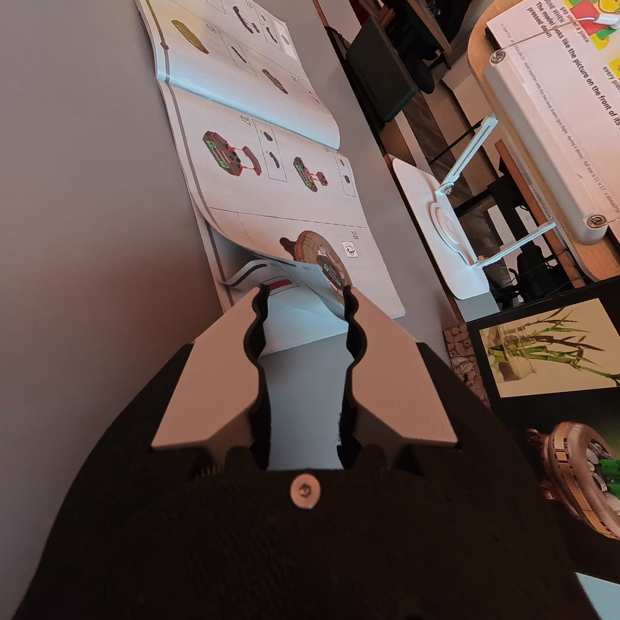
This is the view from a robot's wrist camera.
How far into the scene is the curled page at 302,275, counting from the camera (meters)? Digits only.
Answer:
0.127
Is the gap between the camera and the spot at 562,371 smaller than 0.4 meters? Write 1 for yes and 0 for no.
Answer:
1
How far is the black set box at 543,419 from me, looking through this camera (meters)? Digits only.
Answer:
0.205
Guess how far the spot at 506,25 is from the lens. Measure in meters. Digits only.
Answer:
0.264
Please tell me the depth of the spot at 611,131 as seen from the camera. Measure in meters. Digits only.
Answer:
0.229
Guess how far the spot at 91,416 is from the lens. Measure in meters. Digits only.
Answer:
0.097
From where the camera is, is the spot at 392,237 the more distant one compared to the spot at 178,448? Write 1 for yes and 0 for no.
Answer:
1
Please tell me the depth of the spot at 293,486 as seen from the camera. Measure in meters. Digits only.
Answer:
0.051
